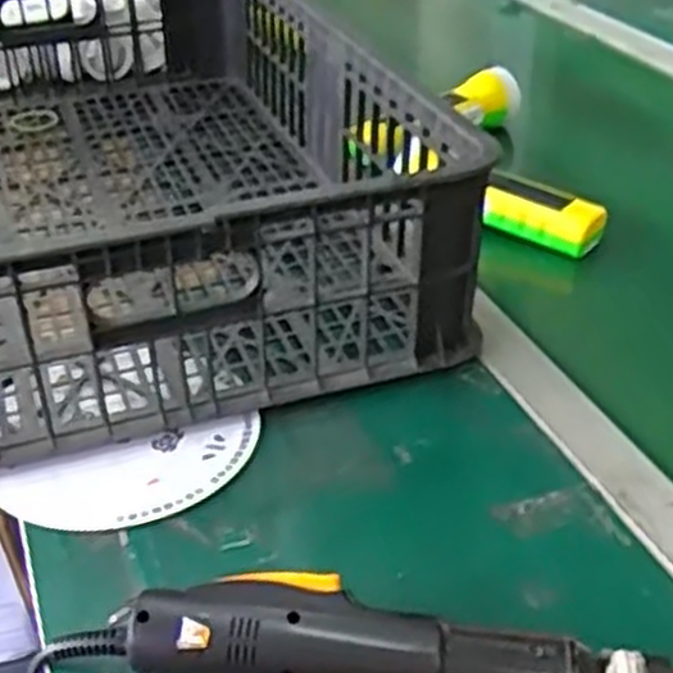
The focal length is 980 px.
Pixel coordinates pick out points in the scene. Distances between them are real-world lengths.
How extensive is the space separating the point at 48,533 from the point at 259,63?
2.062ft

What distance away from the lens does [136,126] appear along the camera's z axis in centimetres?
95.6

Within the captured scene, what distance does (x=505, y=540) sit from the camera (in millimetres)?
503

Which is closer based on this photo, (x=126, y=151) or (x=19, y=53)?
(x=126, y=151)

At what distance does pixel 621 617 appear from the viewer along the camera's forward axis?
1.530 ft

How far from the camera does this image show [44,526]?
20.24 inches

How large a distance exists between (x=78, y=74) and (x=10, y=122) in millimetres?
136

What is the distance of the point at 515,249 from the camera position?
0.799 meters

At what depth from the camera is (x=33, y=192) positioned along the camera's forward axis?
0.845 metres

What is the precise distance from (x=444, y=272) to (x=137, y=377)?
202mm

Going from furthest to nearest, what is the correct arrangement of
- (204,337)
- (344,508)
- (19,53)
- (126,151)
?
(19,53), (126,151), (204,337), (344,508)

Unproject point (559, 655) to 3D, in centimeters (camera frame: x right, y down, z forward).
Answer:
(9.2, 13.1, 39.9)

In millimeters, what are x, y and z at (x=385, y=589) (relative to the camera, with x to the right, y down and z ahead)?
(24, 127, 484)

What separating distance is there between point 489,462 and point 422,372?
9.1 cm

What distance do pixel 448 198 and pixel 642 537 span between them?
21.3 centimetres

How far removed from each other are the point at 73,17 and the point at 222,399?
22.62 inches

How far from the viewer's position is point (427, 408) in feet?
1.946

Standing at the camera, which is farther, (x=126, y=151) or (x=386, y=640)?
(x=126, y=151)

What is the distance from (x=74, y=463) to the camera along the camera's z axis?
55.2cm

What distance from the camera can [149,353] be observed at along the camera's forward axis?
63.1cm

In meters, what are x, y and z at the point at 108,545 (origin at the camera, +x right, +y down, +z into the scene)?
(-0.121, 0.110, 0.505)

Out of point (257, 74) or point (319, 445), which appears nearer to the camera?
point (319, 445)

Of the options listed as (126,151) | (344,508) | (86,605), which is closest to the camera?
(86,605)
